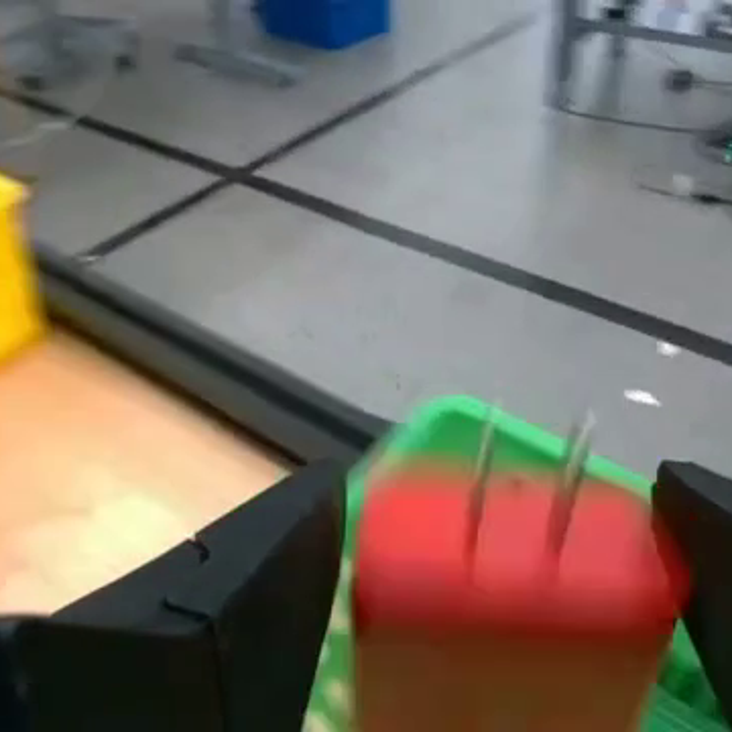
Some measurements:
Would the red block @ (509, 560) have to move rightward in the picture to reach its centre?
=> No
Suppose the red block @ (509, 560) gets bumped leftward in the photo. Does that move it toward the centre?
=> Yes
